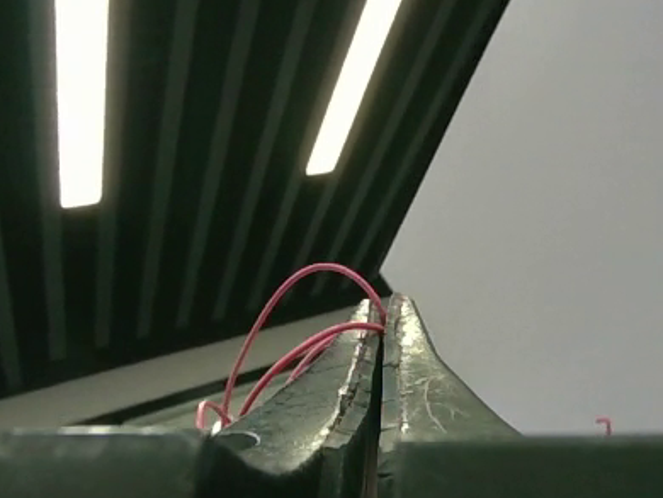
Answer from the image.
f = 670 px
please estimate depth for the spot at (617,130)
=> Approx. 0.62 m.
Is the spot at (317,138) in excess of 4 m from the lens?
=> No.
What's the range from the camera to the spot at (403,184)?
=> Approx. 2.66 m.
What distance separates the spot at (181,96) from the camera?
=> Approx. 1.80 m.
